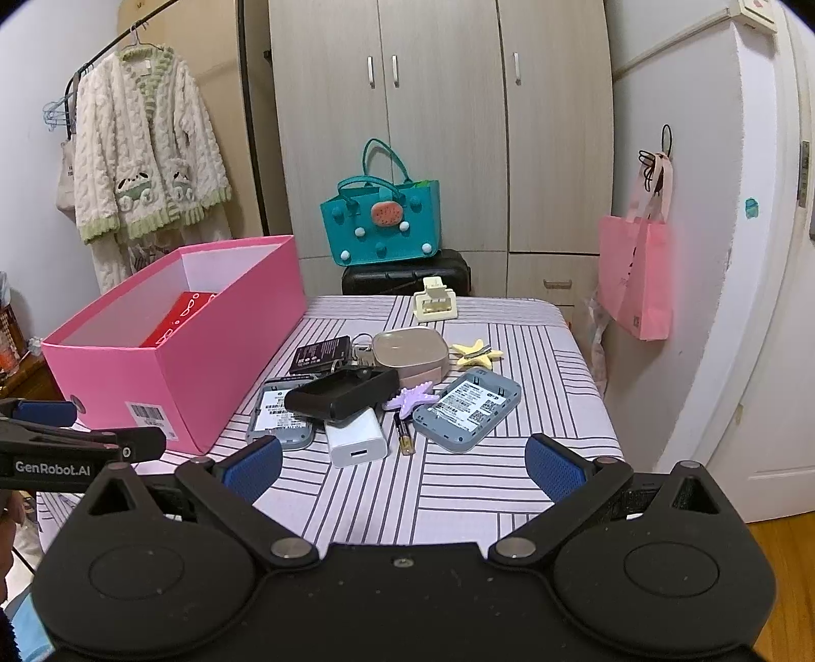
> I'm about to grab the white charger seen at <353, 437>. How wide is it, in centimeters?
Roughly 4.3 centimeters.
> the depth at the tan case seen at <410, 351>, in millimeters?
Roughly 370 millimeters.
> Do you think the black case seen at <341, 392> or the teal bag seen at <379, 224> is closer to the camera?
The black case.
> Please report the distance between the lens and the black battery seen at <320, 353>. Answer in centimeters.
Roughly 39.8 centimeters.
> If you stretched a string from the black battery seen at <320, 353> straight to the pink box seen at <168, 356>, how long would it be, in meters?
Roughly 0.179 meters.
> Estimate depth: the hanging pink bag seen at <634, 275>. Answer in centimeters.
Roughly 75.3 centimeters.
